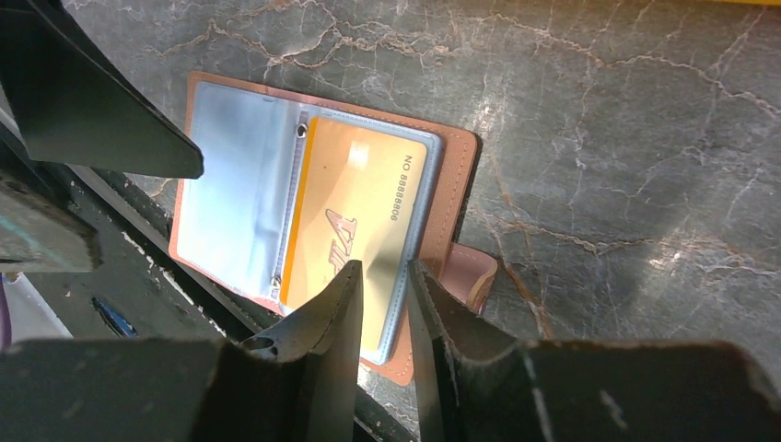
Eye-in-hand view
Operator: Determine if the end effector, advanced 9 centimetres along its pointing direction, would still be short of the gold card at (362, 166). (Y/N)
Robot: N
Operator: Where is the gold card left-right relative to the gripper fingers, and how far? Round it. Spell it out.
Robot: left: one centimetre
